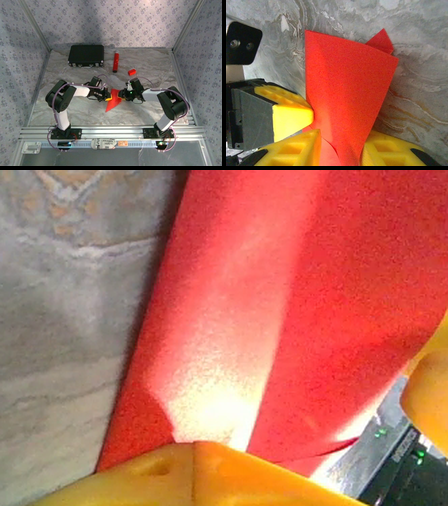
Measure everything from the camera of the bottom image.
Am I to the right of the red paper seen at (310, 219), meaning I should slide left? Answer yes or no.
No.
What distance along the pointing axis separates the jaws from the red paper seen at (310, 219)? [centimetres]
1.5cm.
